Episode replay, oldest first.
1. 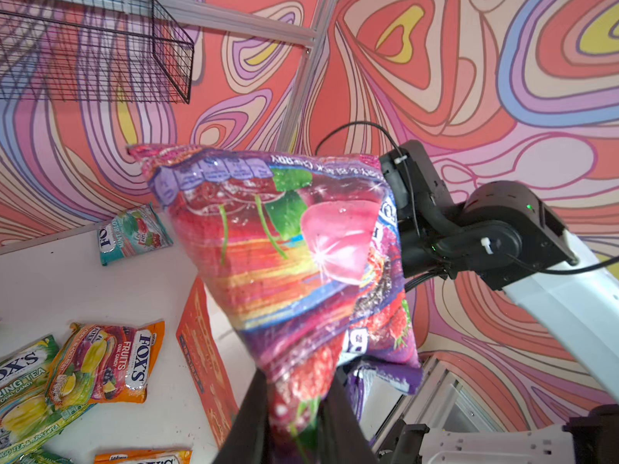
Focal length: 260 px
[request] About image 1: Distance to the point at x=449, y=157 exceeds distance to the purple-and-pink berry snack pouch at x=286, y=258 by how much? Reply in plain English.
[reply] The point at x=449, y=157 is farther by 0.490 meters.
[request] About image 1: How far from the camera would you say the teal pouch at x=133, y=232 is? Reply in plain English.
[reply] About 0.583 meters.
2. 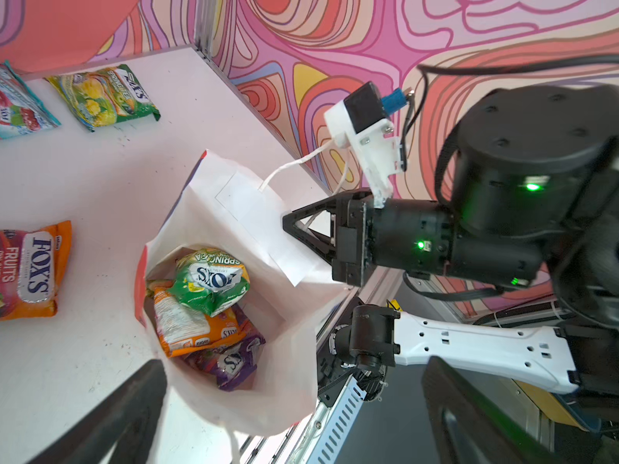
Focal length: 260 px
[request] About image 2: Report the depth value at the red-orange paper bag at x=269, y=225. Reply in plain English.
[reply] 0.291 meters from the camera.
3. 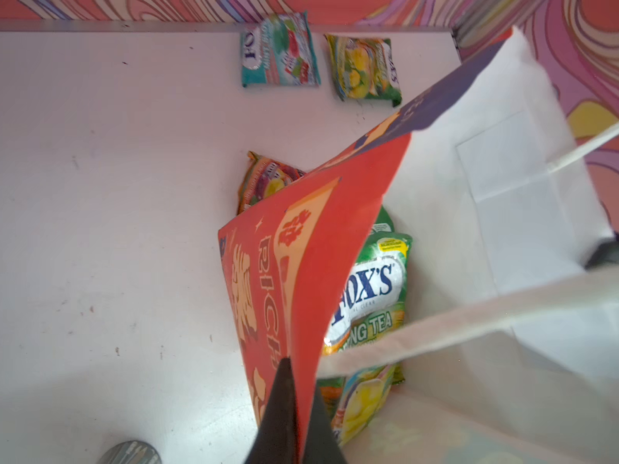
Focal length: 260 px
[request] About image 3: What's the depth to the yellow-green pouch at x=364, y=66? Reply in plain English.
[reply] Roughly 0.497 meters from the viewpoint.
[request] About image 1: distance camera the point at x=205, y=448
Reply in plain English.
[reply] 0.431 meters or so.
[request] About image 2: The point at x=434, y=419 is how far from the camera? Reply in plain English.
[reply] It's roughly 0.087 meters from the lens.
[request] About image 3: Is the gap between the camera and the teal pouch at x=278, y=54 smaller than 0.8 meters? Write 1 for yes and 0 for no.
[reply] 1
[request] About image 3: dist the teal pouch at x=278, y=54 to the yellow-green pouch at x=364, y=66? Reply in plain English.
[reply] 0.165 meters or so.
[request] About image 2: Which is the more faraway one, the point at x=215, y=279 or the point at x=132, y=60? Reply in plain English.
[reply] The point at x=132, y=60, by depth.
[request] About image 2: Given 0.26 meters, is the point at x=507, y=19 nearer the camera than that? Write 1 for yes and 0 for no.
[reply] 0
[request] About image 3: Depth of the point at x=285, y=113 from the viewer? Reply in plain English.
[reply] Estimated at 0.474 meters.
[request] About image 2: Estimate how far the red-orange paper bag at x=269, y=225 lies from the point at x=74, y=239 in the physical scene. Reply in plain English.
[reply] approx 0.337 meters
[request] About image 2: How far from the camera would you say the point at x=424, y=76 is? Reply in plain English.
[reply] 0.456 meters or so.
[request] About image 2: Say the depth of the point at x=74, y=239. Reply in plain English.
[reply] 0.379 meters from the camera.
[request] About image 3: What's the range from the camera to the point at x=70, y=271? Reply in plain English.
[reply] 0.332 meters.
